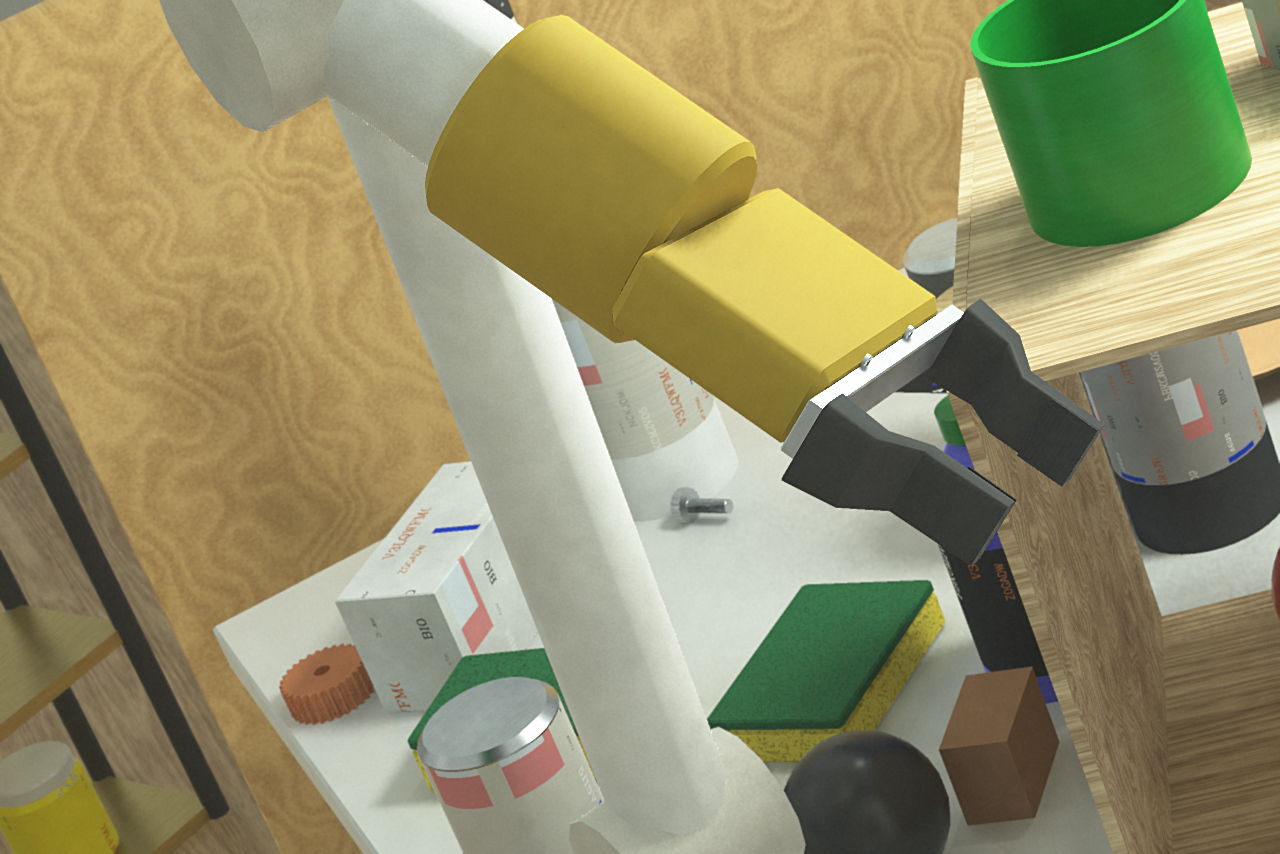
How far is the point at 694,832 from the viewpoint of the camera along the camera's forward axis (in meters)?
1.373

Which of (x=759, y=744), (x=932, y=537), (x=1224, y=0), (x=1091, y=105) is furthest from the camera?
(x=1224, y=0)

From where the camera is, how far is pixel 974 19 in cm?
220.7

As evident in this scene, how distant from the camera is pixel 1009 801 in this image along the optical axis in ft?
5.025

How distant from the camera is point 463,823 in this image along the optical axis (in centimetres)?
152.1

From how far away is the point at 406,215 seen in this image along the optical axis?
4.046ft

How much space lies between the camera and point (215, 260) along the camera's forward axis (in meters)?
2.074

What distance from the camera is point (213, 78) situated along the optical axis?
105.4cm

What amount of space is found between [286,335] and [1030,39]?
32.62 inches

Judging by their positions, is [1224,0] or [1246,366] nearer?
[1246,366]

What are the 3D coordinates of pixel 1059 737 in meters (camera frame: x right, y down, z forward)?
(0.188, 0.140, 1.581)

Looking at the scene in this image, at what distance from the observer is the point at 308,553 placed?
2152mm

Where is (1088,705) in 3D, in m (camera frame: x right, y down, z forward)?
(0.172, 0.107, 1.352)

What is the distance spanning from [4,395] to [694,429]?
120.2 cm

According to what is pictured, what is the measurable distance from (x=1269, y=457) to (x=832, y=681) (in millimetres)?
236

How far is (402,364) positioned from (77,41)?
28.6 cm

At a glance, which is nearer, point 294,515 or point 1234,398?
point 1234,398
